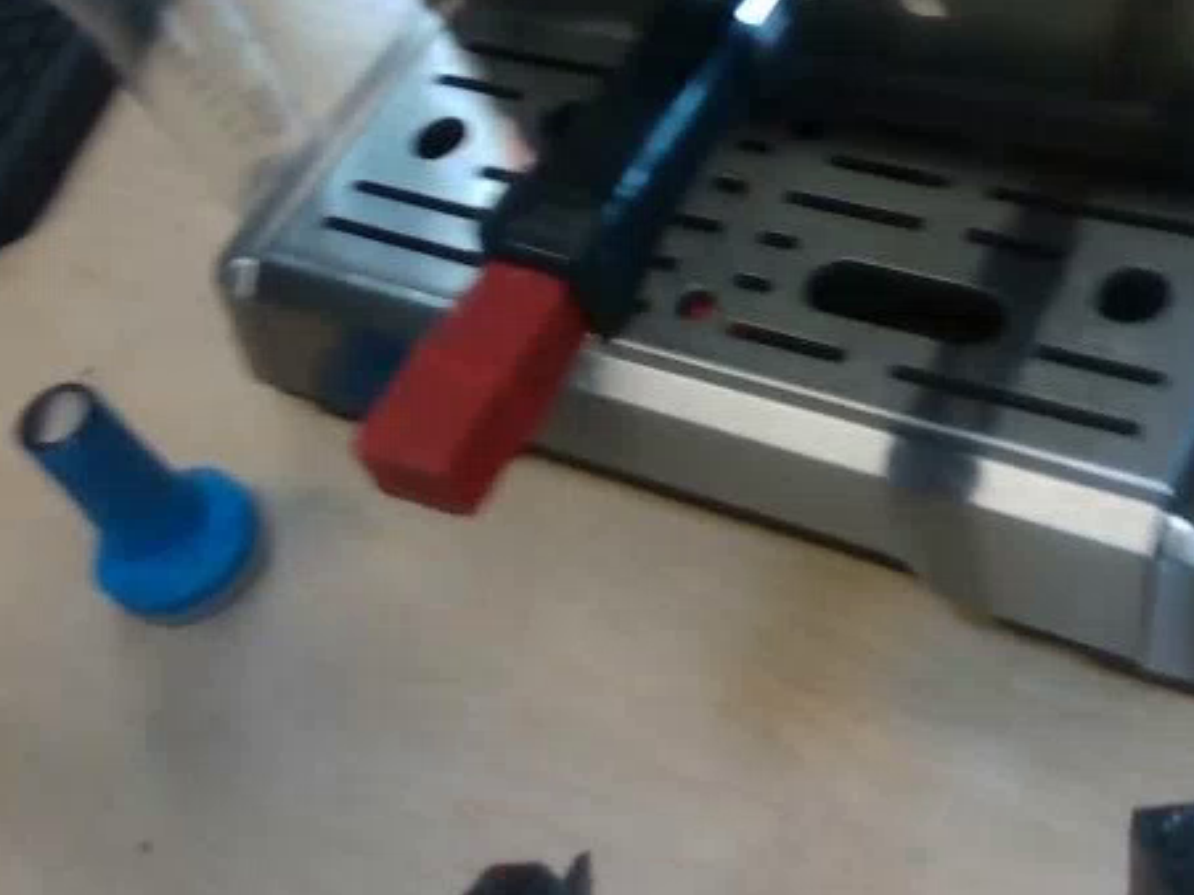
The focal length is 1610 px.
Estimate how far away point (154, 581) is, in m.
0.48
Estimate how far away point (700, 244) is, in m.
0.45
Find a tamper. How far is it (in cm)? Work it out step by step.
Pixel: (141, 509)
Opposite edges: (22, 446), (245, 585)
Apparent size = sqrt((245 - 22)^2 + (585 - 446)^2) = 263 px
Physical size: about 7.3 cm
Depth = focal length * physical size / apparent size = 1610 * 7.3 / 263 = 44.7 cm
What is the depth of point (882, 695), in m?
0.42
